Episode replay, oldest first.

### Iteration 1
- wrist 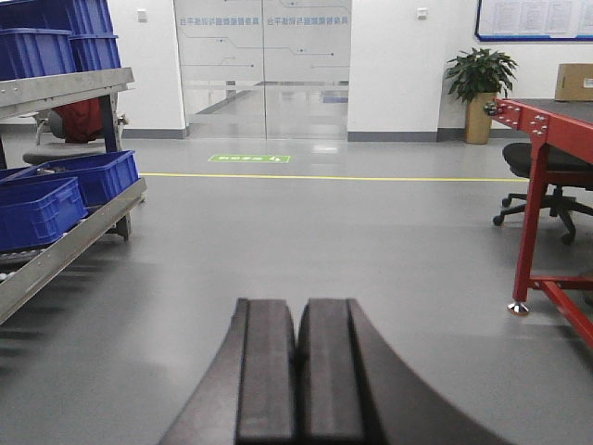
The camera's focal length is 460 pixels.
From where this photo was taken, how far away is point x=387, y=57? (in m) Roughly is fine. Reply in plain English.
Point x=387, y=57 appears at a camera distance of 4.5 m.
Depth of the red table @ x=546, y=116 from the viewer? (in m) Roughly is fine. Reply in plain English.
The red table @ x=546, y=116 is at a depth of 1.6 m.

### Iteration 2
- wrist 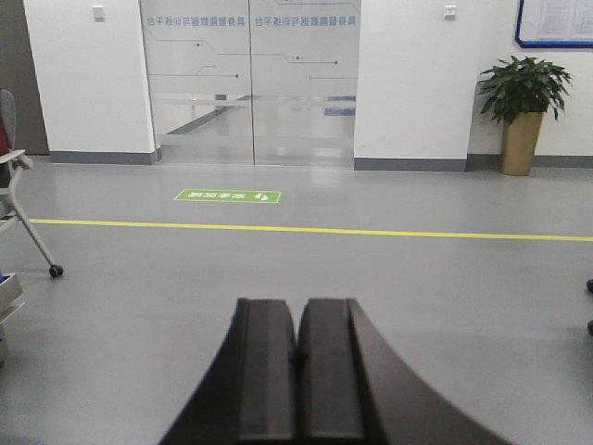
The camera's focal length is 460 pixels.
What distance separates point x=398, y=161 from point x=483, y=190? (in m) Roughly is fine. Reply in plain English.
The straight-line distance between point x=398, y=161 and point x=483, y=190 is 0.8 m.
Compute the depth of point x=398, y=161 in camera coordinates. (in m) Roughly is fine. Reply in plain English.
The distance between the lens and point x=398, y=161 is 3.8 m.
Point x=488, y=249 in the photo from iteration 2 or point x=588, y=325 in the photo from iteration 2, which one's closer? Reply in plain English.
Of point x=588, y=325 in the photo from iteration 2 and point x=488, y=249 in the photo from iteration 2, the shallower in depth is point x=588, y=325 in the photo from iteration 2.
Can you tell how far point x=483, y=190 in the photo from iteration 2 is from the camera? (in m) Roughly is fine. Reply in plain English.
The range from the camera to point x=483, y=190 in the photo from iteration 2 is 3.3 m.

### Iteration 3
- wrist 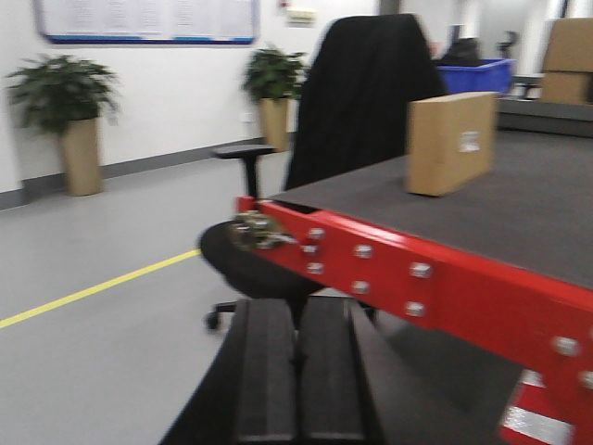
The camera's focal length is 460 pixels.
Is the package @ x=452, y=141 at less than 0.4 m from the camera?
no
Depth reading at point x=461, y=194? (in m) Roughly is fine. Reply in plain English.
The z-distance from the camera to point x=461, y=194 is 0.7 m.
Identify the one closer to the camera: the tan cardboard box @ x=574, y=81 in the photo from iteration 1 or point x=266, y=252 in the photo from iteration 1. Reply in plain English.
The tan cardboard box @ x=574, y=81 in the photo from iteration 1 and point x=266, y=252 in the photo from iteration 1 differ in depth, and the closer of them is the tan cardboard box @ x=574, y=81 in the photo from iteration 1.
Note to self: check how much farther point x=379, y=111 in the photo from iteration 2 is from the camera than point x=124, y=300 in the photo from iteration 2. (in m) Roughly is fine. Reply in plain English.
The camera's distance to point x=379, y=111 in the photo from iteration 2 is greater than its distance to point x=124, y=300 in the photo from iteration 2 by 1.8 m.

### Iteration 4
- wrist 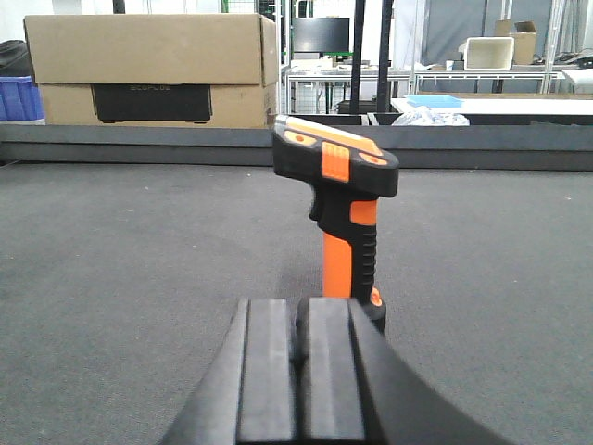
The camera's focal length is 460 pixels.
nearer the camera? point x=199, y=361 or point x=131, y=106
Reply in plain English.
Between point x=199, y=361 and point x=131, y=106, the one closer to the camera is point x=199, y=361.
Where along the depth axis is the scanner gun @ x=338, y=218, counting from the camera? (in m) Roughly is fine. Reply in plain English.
The distance from the camera to the scanner gun @ x=338, y=218 is 0.3 m.
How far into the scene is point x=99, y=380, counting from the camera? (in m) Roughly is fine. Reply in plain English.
The range from the camera to point x=99, y=380 is 0.3 m.
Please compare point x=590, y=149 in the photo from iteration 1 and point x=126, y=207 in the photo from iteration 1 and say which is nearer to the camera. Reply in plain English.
Between point x=590, y=149 in the photo from iteration 1 and point x=126, y=207 in the photo from iteration 1, the one that comes first in depth is point x=590, y=149 in the photo from iteration 1.
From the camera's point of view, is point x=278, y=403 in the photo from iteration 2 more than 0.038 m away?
yes
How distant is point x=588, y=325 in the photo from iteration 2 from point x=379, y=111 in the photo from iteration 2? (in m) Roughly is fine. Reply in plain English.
Measured in 3D, the distance from point x=379, y=111 in the photo from iteration 2 to point x=588, y=325 in the photo from iteration 2 is 2.4 m.
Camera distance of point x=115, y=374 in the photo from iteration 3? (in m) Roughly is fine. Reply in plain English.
The distance between the camera and point x=115, y=374 in the photo from iteration 3 comes out to 1.5 m.
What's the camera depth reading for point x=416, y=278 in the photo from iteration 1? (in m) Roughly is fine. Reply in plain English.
The depth of point x=416, y=278 in the photo from iteration 1 is 2.0 m.
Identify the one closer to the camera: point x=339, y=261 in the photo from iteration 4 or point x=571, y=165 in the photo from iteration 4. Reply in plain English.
From the camera's viewpoint, the closer of point x=339, y=261 in the photo from iteration 4 and point x=571, y=165 in the photo from iteration 4 is point x=339, y=261 in the photo from iteration 4.
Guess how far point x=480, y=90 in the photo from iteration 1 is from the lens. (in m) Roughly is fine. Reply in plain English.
The depth of point x=480, y=90 in the photo from iteration 1 is 4.4 m.
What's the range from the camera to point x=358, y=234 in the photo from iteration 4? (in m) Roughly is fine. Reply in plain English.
Seen from the camera, point x=358, y=234 in the photo from iteration 4 lies at a depth of 0.4 m.
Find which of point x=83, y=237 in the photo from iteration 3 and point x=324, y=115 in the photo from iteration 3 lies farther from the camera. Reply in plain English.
When point x=83, y=237 in the photo from iteration 3 and point x=324, y=115 in the photo from iteration 3 are compared by camera distance, the farther is point x=83, y=237 in the photo from iteration 3.
